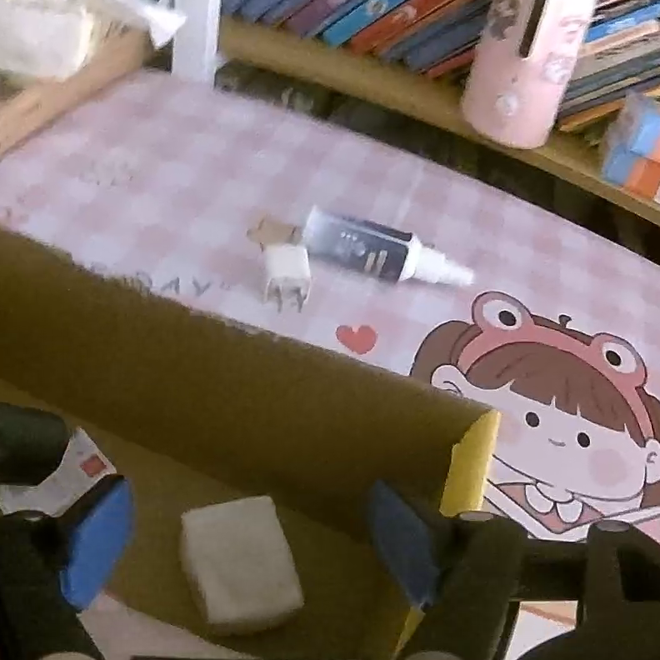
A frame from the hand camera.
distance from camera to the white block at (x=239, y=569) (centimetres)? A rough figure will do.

24 centimetres.

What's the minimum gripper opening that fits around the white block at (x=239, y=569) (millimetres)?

44 millimetres.

